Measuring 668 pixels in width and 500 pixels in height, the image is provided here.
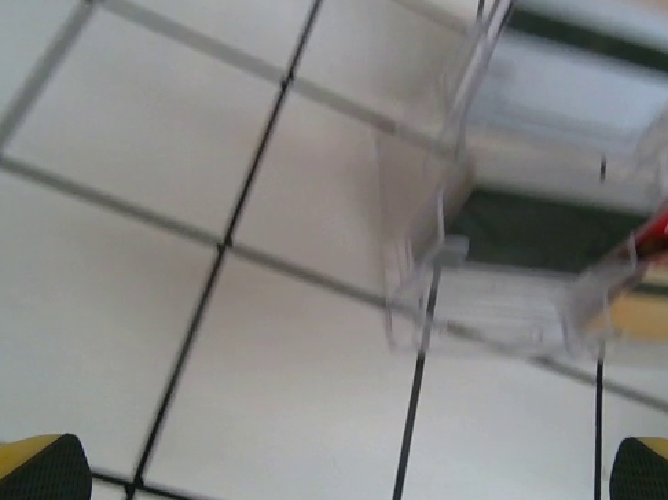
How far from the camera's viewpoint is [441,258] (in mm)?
222

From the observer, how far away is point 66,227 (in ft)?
0.71

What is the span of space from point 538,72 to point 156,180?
0.537 ft

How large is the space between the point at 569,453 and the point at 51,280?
0.24 meters

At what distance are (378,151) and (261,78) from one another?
70 millimetres

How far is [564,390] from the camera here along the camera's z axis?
26.3 cm

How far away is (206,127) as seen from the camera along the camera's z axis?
0.842 ft

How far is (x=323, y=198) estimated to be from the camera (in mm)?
262

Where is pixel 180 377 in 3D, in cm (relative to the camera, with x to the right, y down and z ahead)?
(-5.9, 4.9, 20.9)

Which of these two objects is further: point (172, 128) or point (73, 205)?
point (172, 128)

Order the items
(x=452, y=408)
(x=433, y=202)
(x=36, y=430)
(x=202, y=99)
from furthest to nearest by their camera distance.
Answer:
(x=202, y=99) → (x=452, y=408) → (x=433, y=202) → (x=36, y=430)

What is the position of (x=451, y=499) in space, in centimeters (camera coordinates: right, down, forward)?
(4.9, 10.5, 22.4)

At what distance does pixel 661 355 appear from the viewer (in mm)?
292

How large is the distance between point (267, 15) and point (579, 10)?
0.16 meters

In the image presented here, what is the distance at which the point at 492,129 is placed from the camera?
0.723 feet

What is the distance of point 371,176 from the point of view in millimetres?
276

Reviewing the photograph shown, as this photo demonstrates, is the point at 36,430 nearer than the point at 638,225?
Yes

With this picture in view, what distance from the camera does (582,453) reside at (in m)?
0.25

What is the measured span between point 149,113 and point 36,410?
135 millimetres

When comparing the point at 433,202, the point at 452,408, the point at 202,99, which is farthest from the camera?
the point at 202,99

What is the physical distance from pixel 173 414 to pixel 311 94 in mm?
171

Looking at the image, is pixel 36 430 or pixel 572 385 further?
pixel 572 385

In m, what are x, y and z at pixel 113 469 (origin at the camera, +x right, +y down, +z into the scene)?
(-0.078, 0.077, 0.189)
